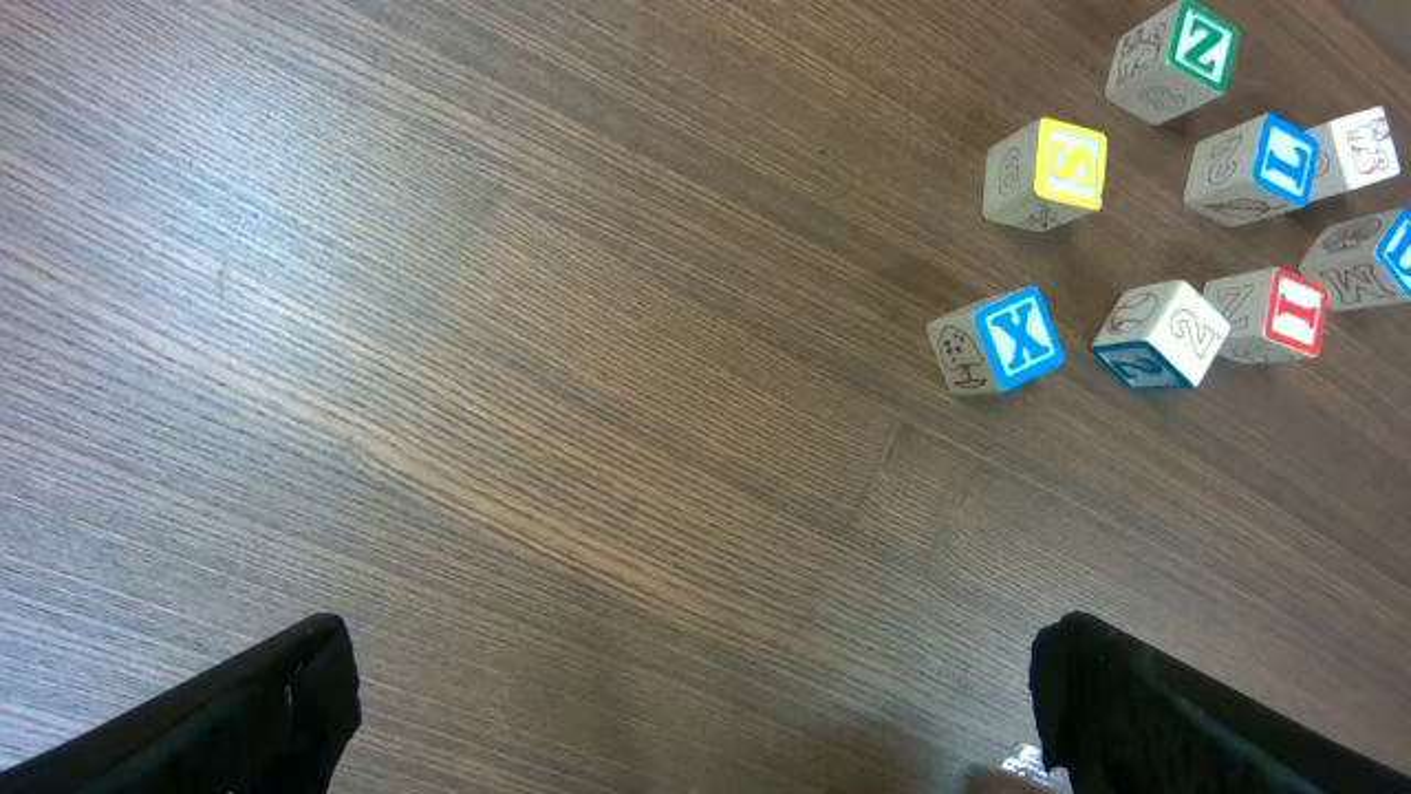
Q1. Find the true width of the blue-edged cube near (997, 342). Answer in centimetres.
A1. 4.1

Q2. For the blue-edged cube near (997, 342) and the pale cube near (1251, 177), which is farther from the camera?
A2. pale cube

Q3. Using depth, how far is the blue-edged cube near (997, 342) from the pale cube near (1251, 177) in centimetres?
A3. 14.3

